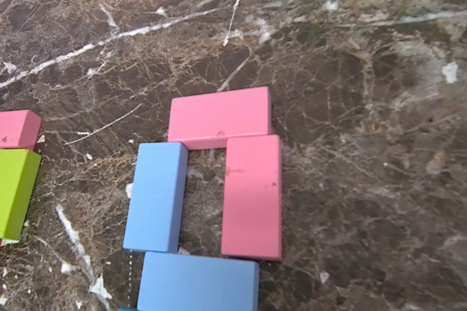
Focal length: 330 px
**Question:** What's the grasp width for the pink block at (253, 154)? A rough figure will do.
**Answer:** About 3 cm

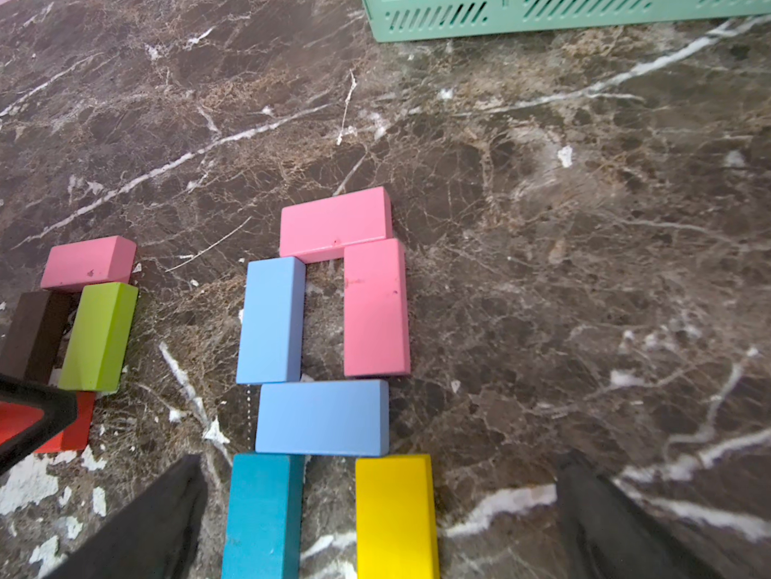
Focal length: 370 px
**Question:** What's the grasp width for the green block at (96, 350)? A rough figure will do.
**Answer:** About 3 cm

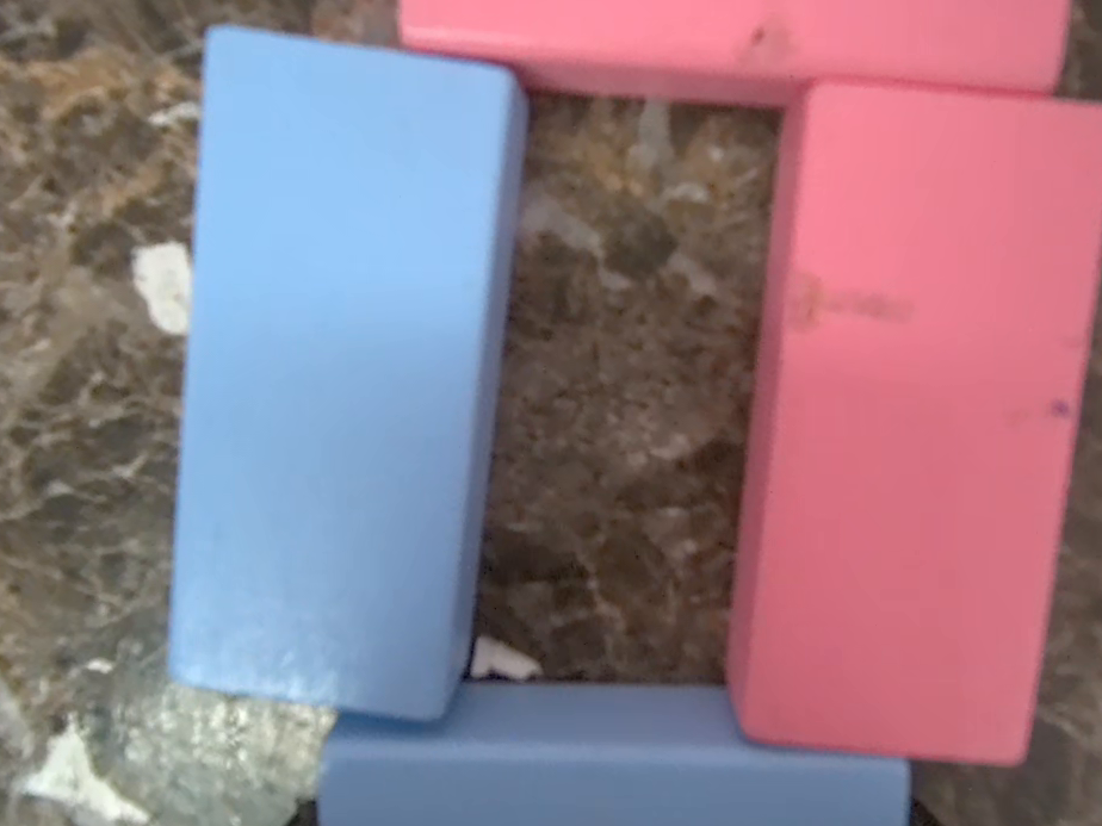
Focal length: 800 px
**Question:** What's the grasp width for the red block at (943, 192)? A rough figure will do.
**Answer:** About 3 cm

